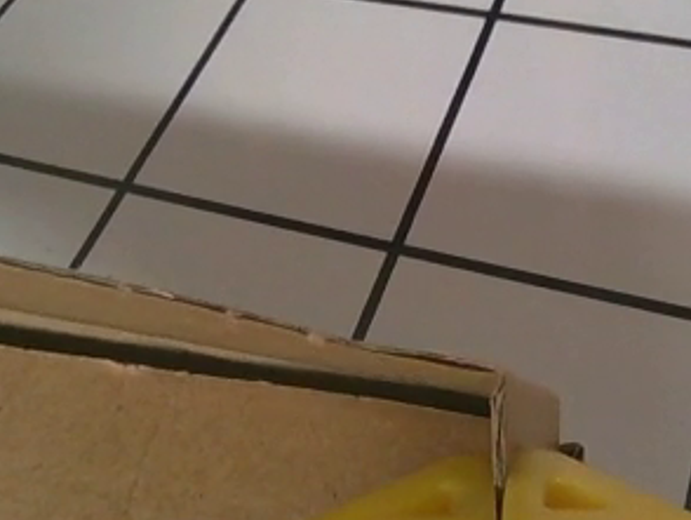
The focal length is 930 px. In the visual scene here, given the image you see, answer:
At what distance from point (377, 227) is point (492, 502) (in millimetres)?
214

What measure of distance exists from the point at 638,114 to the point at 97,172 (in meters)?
0.184

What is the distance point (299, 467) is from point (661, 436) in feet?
0.515

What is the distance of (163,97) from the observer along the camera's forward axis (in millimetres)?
342

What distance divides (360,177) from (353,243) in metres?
0.025

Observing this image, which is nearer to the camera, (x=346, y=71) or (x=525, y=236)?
(x=525, y=236)

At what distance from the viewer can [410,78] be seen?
0.319 meters

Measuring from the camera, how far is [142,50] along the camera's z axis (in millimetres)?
358

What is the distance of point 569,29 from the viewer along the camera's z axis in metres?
0.313

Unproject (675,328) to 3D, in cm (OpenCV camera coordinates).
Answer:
(9.1, 1.9, 25.0)

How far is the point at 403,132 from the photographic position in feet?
1.010

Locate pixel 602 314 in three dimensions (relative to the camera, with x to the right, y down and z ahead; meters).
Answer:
(0.073, 0.015, 0.258)

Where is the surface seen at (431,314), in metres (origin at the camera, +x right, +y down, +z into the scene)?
(0.025, 0.015, 0.272)

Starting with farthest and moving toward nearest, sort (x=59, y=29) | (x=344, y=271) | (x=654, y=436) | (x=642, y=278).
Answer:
(x=59, y=29), (x=344, y=271), (x=642, y=278), (x=654, y=436)

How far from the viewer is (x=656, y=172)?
0.277m

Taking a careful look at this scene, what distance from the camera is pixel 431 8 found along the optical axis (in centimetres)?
33.4

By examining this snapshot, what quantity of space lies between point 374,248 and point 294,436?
182 mm

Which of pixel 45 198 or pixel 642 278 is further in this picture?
pixel 45 198

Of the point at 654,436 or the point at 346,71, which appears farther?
the point at 346,71

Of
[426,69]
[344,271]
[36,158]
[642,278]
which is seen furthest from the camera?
[36,158]

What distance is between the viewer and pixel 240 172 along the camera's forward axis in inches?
12.45

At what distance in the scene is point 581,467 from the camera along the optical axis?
0.087m

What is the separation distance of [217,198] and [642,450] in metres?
0.156
